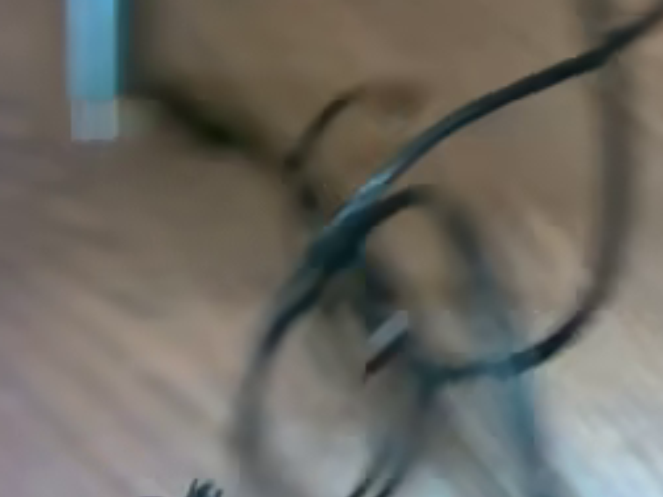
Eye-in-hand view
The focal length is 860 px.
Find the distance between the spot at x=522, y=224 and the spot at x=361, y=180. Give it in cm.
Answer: 7.9 cm
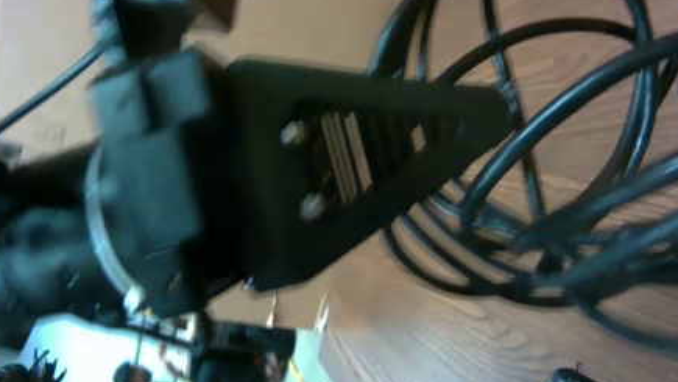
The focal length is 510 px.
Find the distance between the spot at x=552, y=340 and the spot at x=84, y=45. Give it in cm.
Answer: 80.2 cm
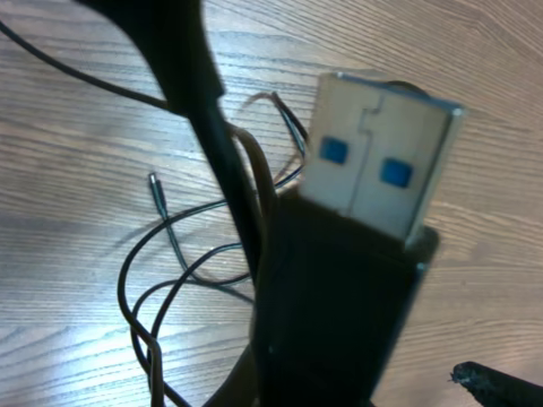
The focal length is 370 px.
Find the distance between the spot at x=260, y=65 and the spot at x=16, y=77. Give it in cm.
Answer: 18.1 cm
